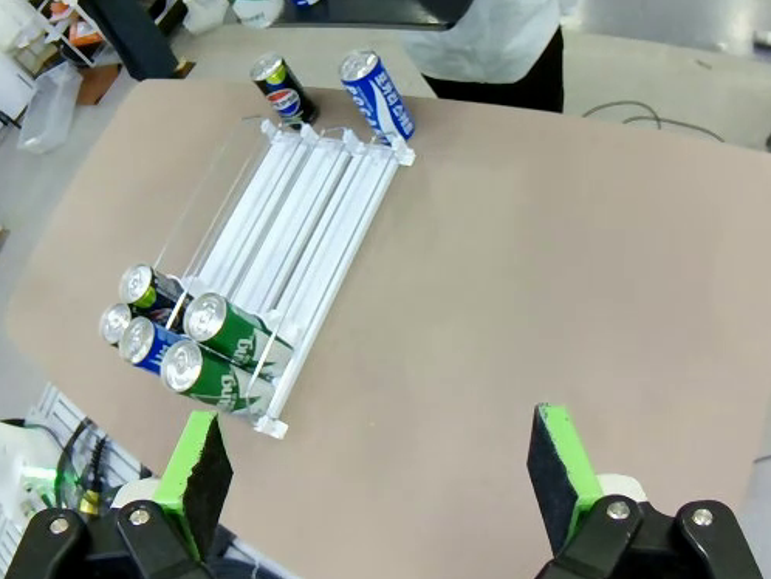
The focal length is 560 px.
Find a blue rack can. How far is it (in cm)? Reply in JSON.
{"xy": [364, 75], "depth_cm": 62.2}
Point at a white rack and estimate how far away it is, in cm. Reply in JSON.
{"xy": [288, 228], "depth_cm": 71.9}
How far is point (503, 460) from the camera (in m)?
0.498
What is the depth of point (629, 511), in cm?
10.1
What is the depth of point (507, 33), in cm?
82.8
